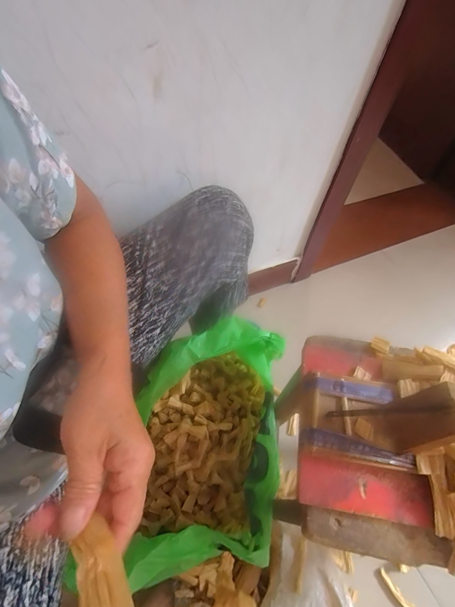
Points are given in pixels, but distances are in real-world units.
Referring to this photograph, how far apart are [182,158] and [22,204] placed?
1.022 ft

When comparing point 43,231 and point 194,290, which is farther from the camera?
point 194,290

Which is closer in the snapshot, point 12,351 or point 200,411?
point 12,351

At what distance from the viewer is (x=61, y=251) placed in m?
0.293

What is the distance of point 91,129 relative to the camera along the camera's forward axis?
1.360 feet

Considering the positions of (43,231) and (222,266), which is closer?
(43,231)

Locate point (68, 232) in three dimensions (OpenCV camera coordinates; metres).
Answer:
(-0.159, -0.068, 0.297)

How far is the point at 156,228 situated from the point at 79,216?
130 mm

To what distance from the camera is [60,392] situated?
0.273 m

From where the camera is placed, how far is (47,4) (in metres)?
0.327

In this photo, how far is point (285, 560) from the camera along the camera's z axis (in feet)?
1.460

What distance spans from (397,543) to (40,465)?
0.340 meters

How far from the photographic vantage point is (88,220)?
307mm

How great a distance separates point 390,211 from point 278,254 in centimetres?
80.5

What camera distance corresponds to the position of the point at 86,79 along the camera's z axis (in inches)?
14.77

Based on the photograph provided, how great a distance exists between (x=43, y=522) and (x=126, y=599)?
0.780ft

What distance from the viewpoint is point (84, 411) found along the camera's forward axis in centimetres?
19.4

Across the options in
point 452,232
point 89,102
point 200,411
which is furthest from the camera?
point 452,232

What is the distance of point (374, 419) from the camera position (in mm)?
276

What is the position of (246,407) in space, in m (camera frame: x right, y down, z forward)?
(0.039, 0.212, 0.550)

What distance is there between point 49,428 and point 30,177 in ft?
0.693

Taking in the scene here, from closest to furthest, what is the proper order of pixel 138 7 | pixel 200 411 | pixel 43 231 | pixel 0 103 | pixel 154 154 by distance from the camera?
pixel 0 103 < pixel 43 231 < pixel 138 7 < pixel 154 154 < pixel 200 411

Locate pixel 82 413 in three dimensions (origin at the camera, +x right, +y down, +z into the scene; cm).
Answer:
(-10.1, 7.9, 19.3)
